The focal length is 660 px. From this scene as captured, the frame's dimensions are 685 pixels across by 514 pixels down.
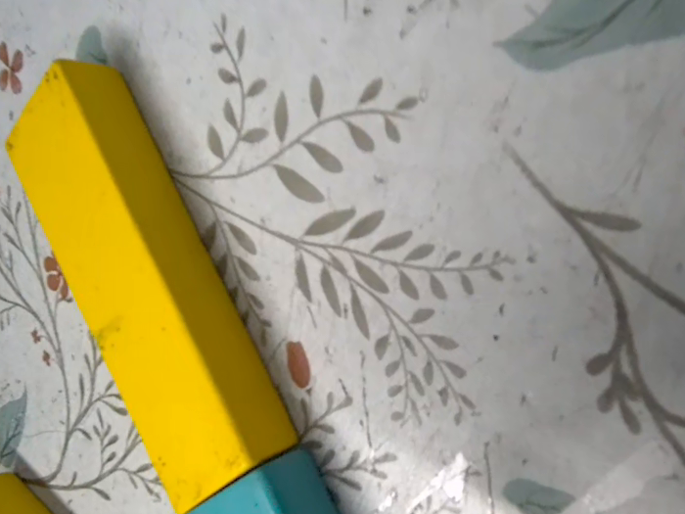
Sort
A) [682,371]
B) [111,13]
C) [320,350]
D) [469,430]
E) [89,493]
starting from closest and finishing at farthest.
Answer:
1. [682,371]
2. [469,430]
3. [320,350]
4. [111,13]
5. [89,493]

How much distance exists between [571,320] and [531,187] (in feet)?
0.071

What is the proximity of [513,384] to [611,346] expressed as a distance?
0.019 m

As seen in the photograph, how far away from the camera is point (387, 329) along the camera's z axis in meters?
0.129

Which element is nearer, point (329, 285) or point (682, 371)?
point (682, 371)

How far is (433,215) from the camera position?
0.121 metres

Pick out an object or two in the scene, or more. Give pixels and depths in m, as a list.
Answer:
- long yellow plastic brick (149,287): 0.147 m

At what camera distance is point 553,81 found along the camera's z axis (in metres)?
0.105

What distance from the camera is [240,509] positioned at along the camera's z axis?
0.445 feet

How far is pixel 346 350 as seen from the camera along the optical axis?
0.444 ft

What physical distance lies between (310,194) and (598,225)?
6.0 centimetres

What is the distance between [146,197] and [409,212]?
0.198ft

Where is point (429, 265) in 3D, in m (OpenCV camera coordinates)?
(0.017, 0.002, 0.122)

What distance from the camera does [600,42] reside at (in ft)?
0.328

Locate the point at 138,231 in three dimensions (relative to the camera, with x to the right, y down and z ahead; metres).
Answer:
(-0.039, -0.004, 0.148)

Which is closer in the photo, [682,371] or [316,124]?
[682,371]

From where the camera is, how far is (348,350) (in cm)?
13.5

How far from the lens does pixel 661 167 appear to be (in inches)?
3.72
